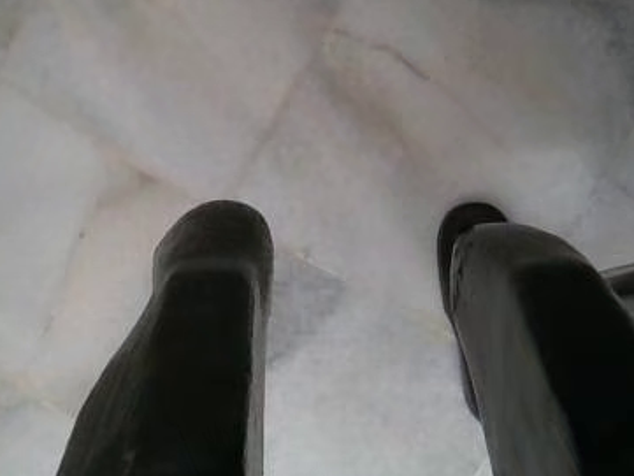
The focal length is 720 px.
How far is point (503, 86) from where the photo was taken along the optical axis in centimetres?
61.9

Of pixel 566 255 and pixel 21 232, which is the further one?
pixel 21 232

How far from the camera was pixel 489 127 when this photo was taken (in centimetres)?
62.3

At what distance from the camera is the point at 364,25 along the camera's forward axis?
2.049 feet

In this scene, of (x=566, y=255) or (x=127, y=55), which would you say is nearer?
(x=566, y=255)

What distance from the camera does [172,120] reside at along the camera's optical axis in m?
0.651

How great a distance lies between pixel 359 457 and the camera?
65.9 centimetres

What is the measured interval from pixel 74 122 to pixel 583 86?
1.519 ft

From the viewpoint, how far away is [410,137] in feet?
2.066

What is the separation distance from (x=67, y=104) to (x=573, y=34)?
1.523ft

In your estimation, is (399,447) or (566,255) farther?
(399,447)

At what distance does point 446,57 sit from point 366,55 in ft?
0.233

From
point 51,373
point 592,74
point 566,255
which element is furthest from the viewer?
point 51,373

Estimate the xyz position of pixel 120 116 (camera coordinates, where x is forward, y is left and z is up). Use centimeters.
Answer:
(65.7, 18.4, 11.4)

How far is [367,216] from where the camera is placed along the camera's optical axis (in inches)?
25.16

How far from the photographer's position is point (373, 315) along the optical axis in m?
0.646

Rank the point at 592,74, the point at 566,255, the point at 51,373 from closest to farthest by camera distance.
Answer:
the point at 566,255 < the point at 592,74 < the point at 51,373

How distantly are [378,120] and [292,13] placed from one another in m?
0.124

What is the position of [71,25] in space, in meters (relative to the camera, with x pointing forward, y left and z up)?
(0.655, 0.233, 0.202)

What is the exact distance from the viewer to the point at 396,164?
2.076ft

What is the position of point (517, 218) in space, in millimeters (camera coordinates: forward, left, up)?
(629, -174, 18)

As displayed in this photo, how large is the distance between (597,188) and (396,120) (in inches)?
7.19

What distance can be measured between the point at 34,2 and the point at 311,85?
281 millimetres
